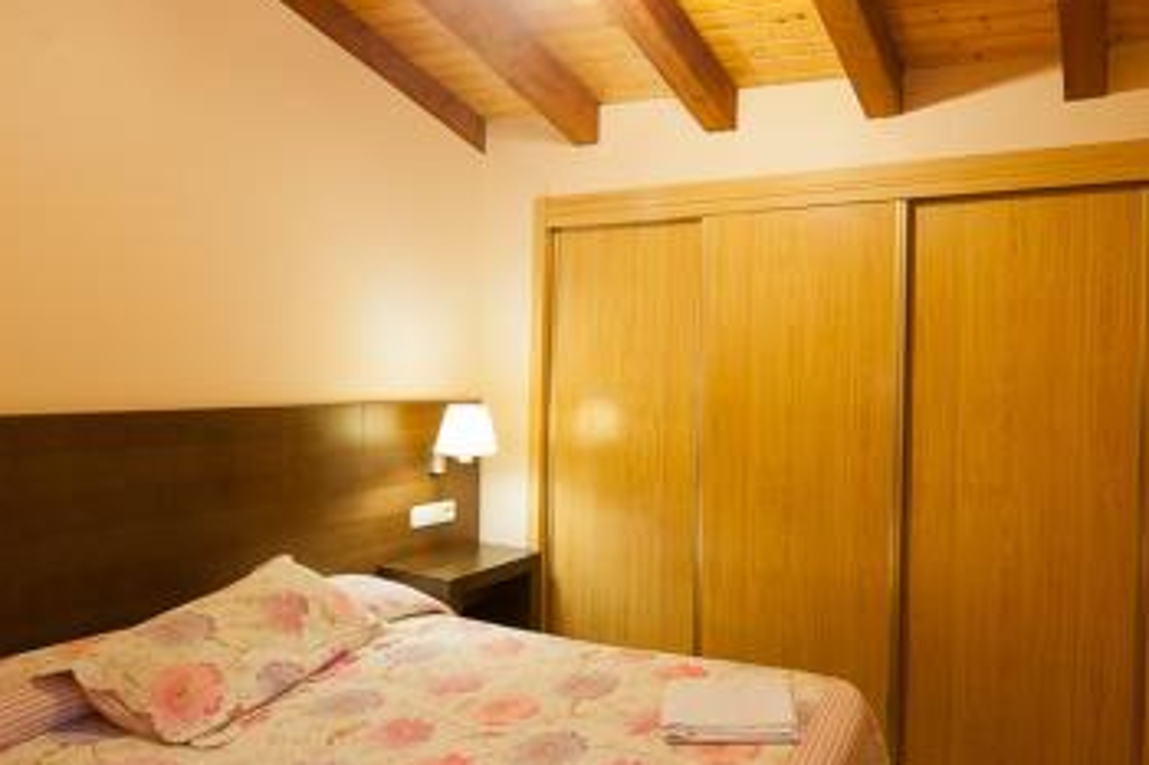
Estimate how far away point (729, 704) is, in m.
1.834
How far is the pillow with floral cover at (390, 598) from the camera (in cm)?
254.1
